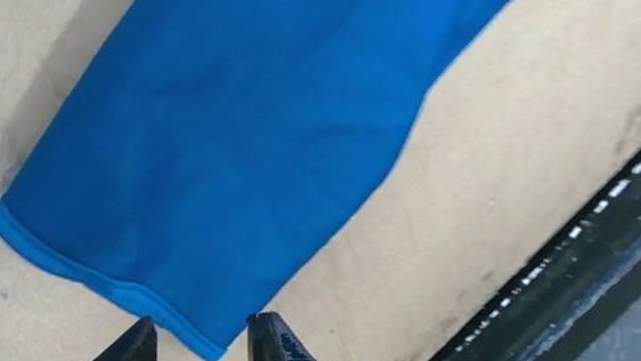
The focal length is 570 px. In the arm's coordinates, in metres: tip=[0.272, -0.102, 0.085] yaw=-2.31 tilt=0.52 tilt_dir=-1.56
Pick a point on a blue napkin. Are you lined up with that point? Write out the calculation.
Blue napkin: at (218, 147)
Spot straight below the gripper: (156, 232)
Error right in the image ≈ 0.022 m
Error up in the image ≈ 0.027 m
Image right, in the arm's axes = (cos(yaw), sin(yaw)) = (cos(-2.31), sin(-2.31)) = (-0.674, -0.739)
Image up, in the arm's axes = (-sin(yaw), cos(yaw)) = (0.739, -0.674)
Move = error right × image right + error up × image up = 0.022 × (-0.674, -0.739) + 0.027 × (0.739, -0.674) = (0.005, -0.034) m
Goal = tip + move = (0.272, -0.102) + (0.005, -0.034) = (0.277, -0.136) m
Distance to move = √(0.005² + (-0.034)²) = 0.034 m
Lined up (within 0.02 m)? 0.034 ≥ 0.02, so no
